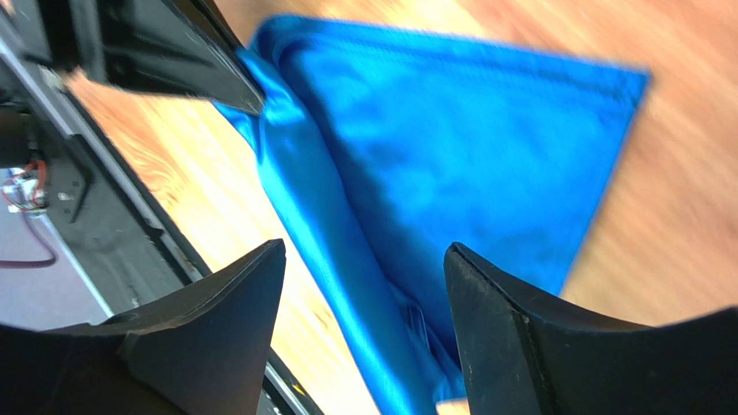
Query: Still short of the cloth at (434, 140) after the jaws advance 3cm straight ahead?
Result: Yes.
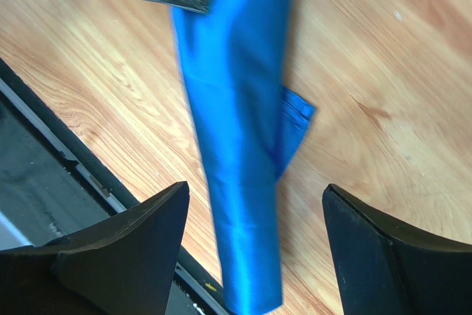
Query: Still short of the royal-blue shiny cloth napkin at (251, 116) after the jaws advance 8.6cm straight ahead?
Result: No.
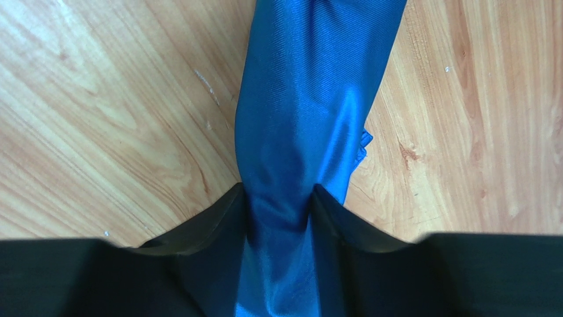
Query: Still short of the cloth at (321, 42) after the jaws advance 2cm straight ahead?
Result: Yes.
